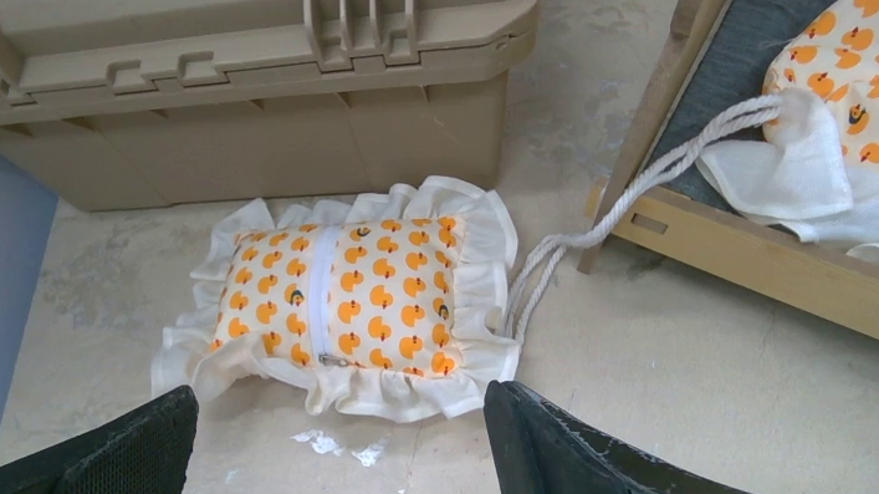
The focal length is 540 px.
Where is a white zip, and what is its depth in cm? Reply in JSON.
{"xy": [325, 249], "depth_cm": 39.2}
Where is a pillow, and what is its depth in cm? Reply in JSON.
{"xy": [349, 293], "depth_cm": 37.2}
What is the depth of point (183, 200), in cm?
50.0
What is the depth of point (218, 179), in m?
0.46
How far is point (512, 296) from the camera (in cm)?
41.4
